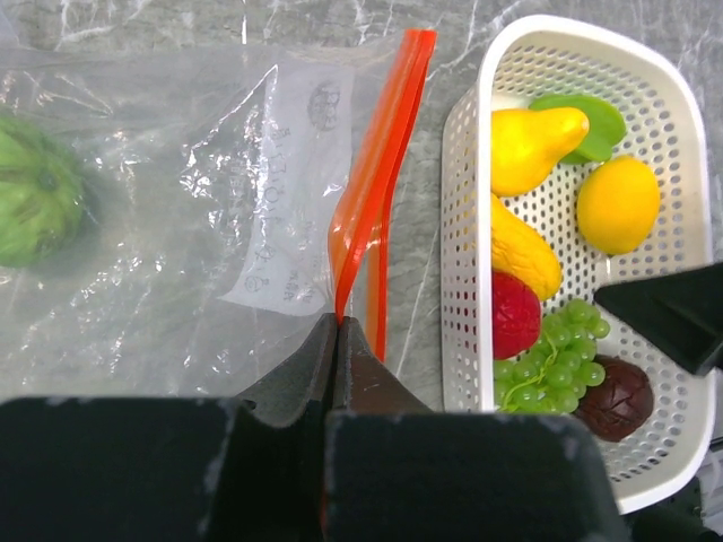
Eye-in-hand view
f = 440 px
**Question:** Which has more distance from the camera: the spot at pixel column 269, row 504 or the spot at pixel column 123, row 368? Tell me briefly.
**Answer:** The spot at pixel column 123, row 368 is farther.

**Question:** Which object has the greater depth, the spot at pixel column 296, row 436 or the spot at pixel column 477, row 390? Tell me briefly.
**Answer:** Looks like the spot at pixel column 477, row 390.

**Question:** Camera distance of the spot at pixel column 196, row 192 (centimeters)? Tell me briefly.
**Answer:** 29.6 cm or so.

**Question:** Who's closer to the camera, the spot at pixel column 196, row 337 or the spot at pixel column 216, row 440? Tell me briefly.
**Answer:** The spot at pixel column 216, row 440 is nearer.

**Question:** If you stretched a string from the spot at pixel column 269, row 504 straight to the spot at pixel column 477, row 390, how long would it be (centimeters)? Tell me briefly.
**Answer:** Approximately 24.6 cm.

